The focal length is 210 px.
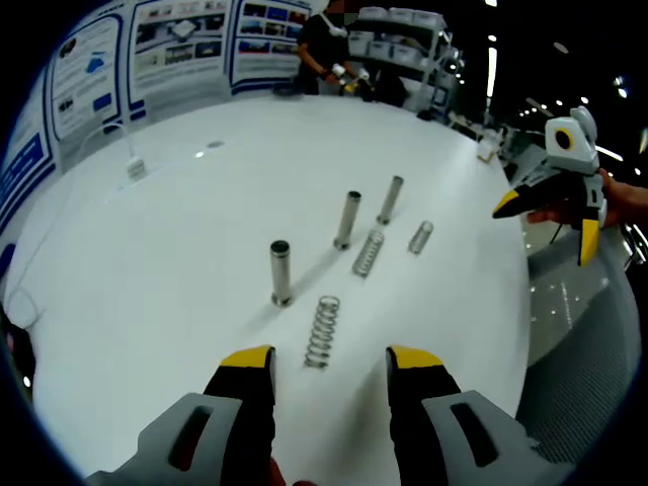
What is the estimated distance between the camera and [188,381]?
0.327 ft

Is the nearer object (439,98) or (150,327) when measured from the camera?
(150,327)

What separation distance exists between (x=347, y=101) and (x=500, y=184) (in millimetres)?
954

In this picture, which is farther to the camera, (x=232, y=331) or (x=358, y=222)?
(x=358, y=222)

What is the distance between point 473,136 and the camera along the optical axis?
3837 millimetres

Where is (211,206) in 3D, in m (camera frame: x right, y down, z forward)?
(-0.136, -0.049, 0.222)

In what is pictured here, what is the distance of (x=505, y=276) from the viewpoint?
0.691 ft

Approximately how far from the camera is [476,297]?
0.182 meters

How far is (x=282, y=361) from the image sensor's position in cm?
12.5

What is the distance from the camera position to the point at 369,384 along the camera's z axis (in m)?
0.120

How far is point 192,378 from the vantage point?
0.102 metres

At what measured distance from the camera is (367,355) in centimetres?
13.5

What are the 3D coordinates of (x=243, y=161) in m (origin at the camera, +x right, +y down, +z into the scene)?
(-0.135, -0.139, 0.307)

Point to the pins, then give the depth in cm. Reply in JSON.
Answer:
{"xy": [347, 220], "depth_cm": 17.9}

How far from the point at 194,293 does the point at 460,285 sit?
24.9 centimetres

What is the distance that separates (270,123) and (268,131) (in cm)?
8.1

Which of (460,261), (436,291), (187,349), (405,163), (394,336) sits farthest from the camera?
(405,163)

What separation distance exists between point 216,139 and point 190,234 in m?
0.311
